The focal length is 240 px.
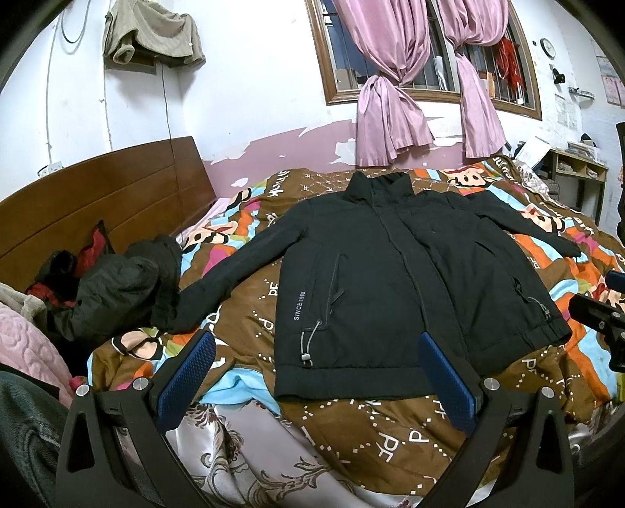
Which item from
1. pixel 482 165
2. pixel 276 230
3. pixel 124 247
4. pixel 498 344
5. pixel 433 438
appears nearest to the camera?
pixel 433 438

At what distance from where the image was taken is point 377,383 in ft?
0.803

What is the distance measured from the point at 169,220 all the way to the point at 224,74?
98.0 cm

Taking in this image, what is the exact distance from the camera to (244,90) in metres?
1.134

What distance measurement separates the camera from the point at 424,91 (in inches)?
42.27

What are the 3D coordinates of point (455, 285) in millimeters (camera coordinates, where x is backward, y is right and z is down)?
(-346, 232, 37)

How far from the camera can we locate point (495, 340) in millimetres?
251

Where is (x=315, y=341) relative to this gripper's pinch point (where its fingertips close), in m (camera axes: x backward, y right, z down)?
(-0.148, 0.002, 0.060)

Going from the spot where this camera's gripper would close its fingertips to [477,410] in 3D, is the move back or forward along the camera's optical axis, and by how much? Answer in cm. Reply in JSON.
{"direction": "back", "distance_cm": 7.7}

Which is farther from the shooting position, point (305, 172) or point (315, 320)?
point (305, 172)

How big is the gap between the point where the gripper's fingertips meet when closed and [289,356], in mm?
162

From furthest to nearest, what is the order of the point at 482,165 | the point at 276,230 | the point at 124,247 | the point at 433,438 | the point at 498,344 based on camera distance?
the point at 482,165, the point at 124,247, the point at 276,230, the point at 498,344, the point at 433,438

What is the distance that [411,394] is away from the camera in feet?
0.752

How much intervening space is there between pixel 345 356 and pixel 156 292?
41.0 centimetres

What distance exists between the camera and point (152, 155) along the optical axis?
0.849 meters

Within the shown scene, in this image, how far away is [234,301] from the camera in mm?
428

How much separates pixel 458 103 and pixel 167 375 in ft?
5.757

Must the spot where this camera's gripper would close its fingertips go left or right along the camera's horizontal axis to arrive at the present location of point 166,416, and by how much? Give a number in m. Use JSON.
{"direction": "left", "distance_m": 0.050}

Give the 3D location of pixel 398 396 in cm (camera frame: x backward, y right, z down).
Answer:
(-23.1, 9.6, 15.3)

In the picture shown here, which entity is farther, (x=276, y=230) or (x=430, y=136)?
(x=430, y=136)

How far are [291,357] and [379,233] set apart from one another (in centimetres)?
37.0

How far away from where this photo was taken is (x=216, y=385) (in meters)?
0.279

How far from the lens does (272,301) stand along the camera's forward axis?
410mm

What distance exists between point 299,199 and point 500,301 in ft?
2.571

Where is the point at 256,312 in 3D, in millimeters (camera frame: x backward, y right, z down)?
(-386, -97, 82)

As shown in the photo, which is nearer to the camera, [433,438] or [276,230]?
[433,438]

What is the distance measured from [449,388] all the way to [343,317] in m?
0.235
